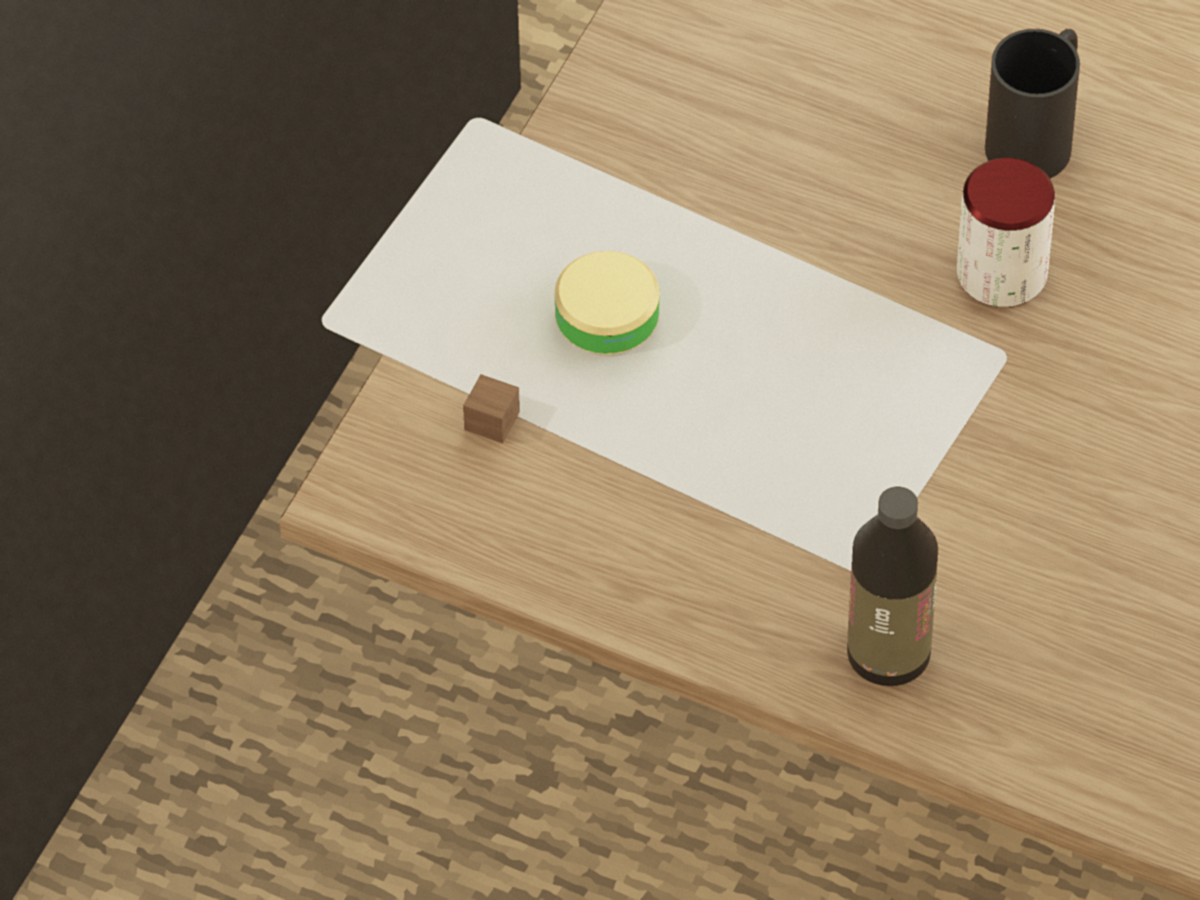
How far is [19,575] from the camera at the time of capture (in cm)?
471.6

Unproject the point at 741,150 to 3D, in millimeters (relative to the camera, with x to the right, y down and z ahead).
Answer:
(118, -249, 4398)

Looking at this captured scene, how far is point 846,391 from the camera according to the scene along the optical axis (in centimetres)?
425.3

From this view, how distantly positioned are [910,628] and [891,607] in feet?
0.120

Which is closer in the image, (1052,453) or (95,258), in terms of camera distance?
(1052,453)

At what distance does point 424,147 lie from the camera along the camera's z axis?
534.3 cm

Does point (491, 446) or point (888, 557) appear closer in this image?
point (888, 557)

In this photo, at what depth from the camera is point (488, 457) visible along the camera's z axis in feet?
13.847

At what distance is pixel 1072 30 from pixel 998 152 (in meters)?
0.117

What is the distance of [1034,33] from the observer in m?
4.326

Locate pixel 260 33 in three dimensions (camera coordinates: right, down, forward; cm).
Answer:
(-30.8, -37.7, 479.1)

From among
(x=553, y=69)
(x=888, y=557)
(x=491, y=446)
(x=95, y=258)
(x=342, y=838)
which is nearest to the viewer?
(x=888, y=557)

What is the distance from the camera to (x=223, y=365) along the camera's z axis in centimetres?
501.8

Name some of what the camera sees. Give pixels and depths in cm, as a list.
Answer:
- mug (1033, 98): 428.5 cm
- bottle (892, 592): 398.5 cm

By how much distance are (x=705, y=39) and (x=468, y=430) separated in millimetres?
450

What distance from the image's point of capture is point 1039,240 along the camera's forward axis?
4.239m

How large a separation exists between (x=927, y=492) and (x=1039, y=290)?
8.56 inches

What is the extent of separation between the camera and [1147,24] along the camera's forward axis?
4.472m
